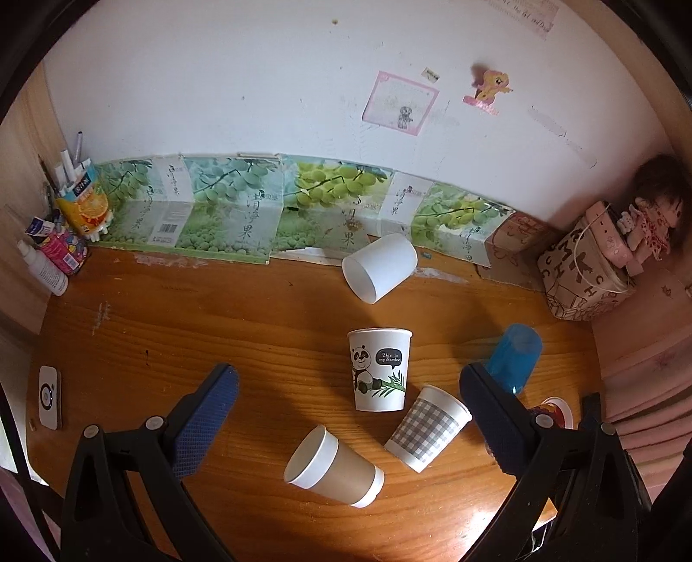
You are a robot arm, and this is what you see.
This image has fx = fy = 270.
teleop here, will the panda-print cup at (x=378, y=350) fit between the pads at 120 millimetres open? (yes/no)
yes
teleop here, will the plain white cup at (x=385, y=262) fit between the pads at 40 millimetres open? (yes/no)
no
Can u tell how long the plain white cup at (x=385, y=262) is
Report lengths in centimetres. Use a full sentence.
The real-world length of the plain white cup at (x=385, y=262) comes to approximately 10.1 centimetres.
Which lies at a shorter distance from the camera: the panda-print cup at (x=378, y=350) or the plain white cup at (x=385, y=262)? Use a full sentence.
When the panda-print cup at (x=378, y=350) and the plain white cup at (x=385, y=262) are compared by distance to the camera, the closer is the panda-print cup.
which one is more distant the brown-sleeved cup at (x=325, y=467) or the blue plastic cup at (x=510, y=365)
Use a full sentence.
Between the brown-sleeved cup at (x=325, y=467) and the blue plastic cup at (x=510, y=365), the more distant from the lens is the blue plastic cup.
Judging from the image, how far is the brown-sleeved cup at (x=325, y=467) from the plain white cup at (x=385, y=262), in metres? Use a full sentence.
The direct distance between the brown-sleeved cup at (x=325, y=467) and the plain white cup at (x=385, y=262) works out to 0.239 metres.
